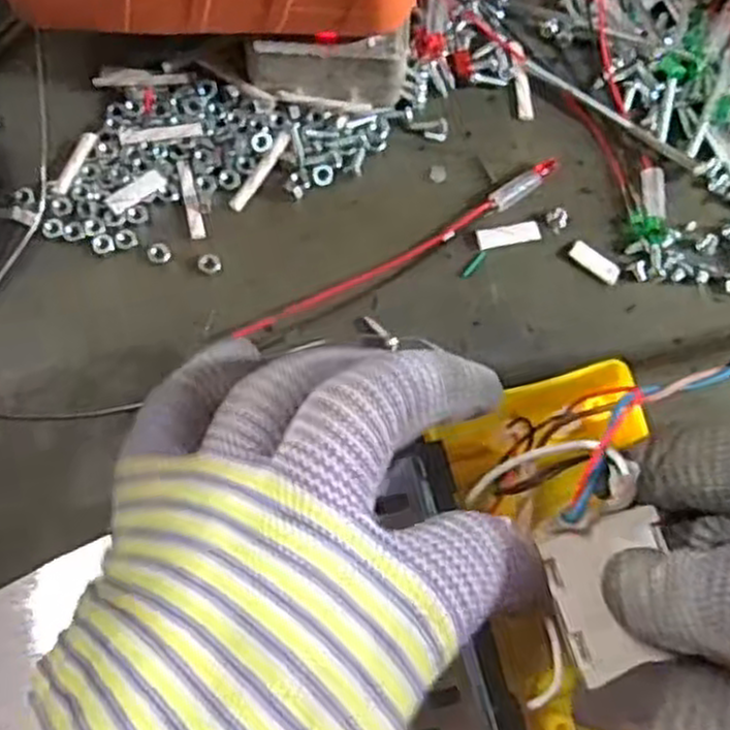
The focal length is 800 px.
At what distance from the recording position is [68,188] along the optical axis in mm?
259

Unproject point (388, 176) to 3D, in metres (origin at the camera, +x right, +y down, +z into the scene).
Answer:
(0.008, -0.066, 0.274)

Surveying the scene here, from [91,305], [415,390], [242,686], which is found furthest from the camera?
[91,305]

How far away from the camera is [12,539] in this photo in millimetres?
235

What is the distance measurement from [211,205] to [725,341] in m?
0.175

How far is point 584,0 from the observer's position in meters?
0.297

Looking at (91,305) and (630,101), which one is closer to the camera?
(91,305)

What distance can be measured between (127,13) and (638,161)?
180 mm

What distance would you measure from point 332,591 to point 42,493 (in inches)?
4.59

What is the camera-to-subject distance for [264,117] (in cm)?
26.9

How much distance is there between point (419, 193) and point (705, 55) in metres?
0.116

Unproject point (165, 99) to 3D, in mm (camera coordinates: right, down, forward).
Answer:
(-69, -92, 267)

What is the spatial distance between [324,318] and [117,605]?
112mm

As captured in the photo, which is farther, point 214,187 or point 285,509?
point 214,187

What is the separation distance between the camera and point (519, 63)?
0.287 m

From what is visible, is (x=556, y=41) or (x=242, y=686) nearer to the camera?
(x=242, y=686)

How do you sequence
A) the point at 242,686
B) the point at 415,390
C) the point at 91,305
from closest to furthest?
the point at 242,686, the point at 415,390, the point at 91,305

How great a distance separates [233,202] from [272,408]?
0.104 metres

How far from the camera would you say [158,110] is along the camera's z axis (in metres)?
0.267

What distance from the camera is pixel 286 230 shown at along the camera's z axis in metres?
0.268

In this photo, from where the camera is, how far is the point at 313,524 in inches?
6.67

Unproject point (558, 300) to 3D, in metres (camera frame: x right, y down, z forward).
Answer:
(0.064, -0.022, 0.270)

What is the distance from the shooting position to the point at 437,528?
0.180 meters
